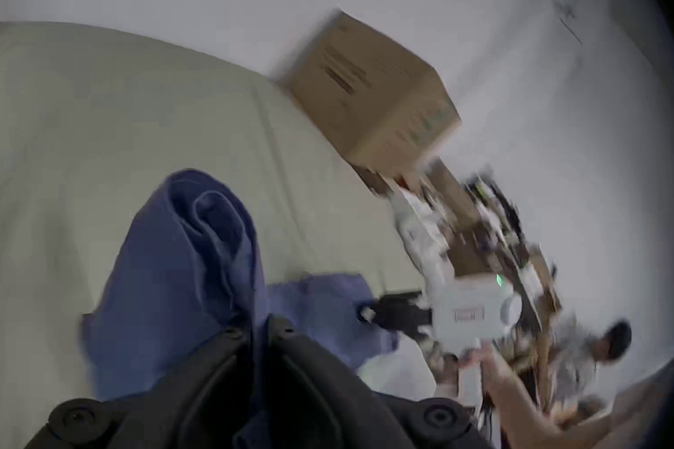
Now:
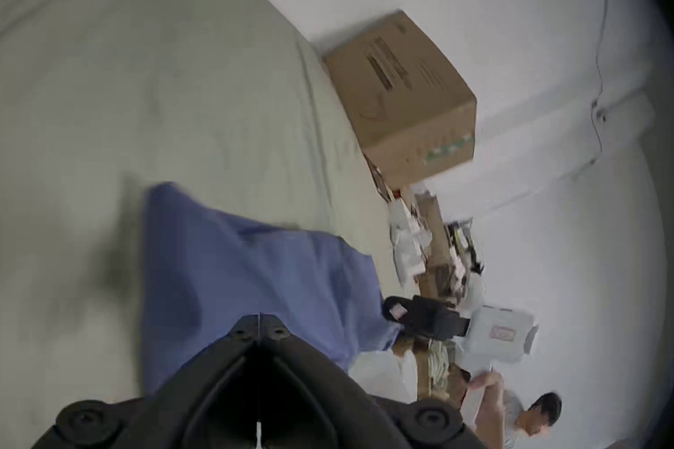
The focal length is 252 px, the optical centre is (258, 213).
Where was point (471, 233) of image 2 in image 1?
[494, 179]
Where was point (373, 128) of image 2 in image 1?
[349, 135]
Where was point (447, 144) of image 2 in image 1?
[426, 120]
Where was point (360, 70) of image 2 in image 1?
[320, 83]
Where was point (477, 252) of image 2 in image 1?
[506, 196]
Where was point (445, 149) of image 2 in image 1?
[426, 124]
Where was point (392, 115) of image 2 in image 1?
[362, 116]
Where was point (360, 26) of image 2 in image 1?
[305, 40]
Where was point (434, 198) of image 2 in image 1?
[443, 165]
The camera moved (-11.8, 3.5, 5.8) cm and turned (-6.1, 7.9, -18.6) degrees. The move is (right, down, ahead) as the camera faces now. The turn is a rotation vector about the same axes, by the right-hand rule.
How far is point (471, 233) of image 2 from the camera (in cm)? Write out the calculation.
Match in image 1: (494, 179)
Lens distortion: too large to triangulate
Depth: about 214.7 cm
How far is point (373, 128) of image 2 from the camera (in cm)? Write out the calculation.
Match in image 1: (349, 135)
Lens distortion: too large to triangulate
Depth: about 86.3 cm
